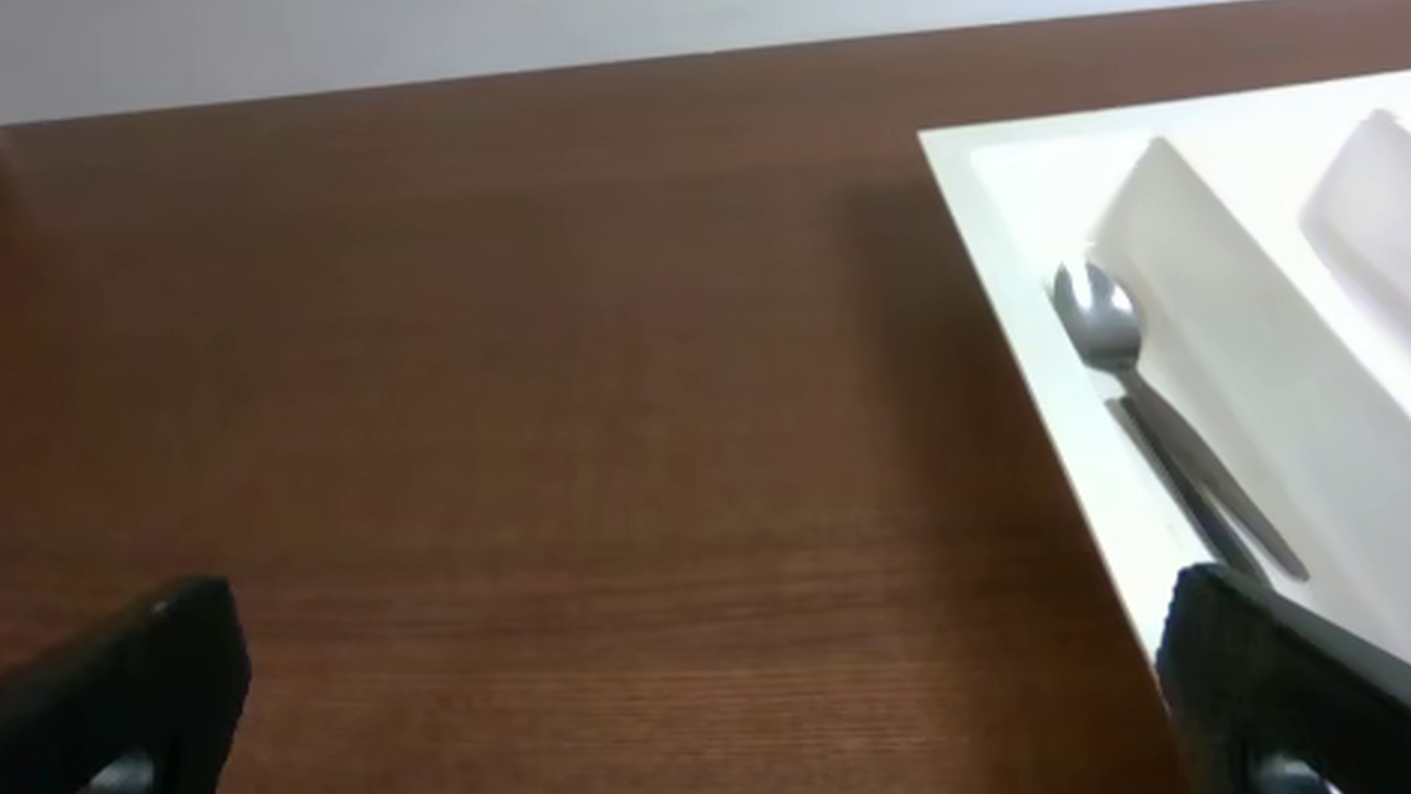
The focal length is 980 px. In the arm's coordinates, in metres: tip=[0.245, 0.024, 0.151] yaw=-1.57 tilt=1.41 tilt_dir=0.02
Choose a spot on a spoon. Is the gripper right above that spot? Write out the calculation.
Spoon: at (1097, 307)
Going straight down, the gripper lands: below the picture
Error right in the picture ≈ 0.122 m
Error up in the picture ≈ 0.218 m
Picture right, in the arm's axes = (cos(yaw), sin(yaw)) = (cos(-1.57), sin(-1.57)) = (0.001, -1.000)
Picture up, in the arm's axes = (-sin(yaw), cos(yaw)) = (1.000, 0.001)
Move = error right * picture right + error up * picture up = 0.122 * (0.001, -1.000) + 0.218 * (1.000, 0.001) = (0.218, -0.122) m
Target = tip + move = (0.245, 0.024) + (0.218, -0.122) = (0.463, -0.098) m
Length of the move = sqrt(0.218^2 + (-0.122)^2) = 0.250 m
Lined up (within 0.02 m)? 0.250 >= 0.02, so no
